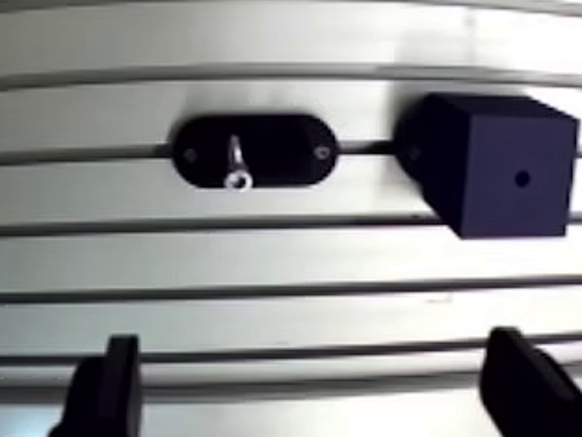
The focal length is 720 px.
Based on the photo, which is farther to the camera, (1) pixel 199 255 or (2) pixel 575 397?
(1) pixel 199 255

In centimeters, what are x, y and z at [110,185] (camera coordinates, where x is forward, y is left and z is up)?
(45.0, 11.6, 2.2)

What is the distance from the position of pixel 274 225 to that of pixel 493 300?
0.580ft

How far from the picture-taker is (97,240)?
46.1cm

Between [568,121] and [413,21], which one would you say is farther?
[413,21]

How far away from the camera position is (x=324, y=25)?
43.4 centimetres

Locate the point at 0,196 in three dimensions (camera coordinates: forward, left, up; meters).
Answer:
(0.441, 0.189, 0.016)

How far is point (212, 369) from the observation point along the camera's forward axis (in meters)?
0.505

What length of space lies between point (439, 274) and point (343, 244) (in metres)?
0.077

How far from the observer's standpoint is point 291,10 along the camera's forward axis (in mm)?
429

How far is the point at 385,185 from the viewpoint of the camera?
47.5cm

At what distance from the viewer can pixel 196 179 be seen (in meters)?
0.441

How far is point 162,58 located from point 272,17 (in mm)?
72

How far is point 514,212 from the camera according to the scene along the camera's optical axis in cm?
41.6

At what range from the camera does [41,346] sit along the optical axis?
48.0 centimetres

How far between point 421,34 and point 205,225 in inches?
7.47

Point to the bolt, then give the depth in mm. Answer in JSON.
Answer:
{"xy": [235, 168], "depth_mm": 406}

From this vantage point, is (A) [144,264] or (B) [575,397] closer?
(B) [575,397]
